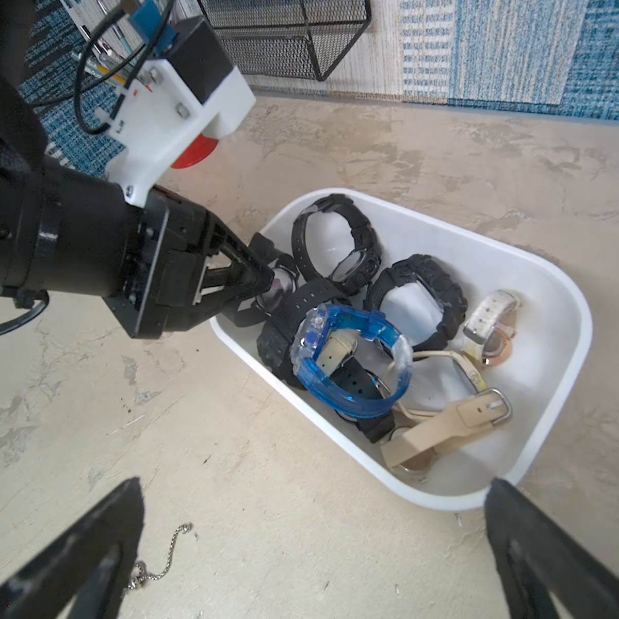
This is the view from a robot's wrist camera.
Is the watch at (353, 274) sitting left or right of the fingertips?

Right

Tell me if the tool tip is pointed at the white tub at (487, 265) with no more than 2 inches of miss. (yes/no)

No

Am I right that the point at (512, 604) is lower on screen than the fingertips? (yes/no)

Yes

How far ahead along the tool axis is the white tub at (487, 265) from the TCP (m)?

0.18 meters

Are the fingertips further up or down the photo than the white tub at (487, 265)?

Down

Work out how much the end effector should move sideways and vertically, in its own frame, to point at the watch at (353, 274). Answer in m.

Right 0.03 meters; down 0.02 meters

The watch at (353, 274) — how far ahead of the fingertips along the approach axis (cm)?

22 centimeters

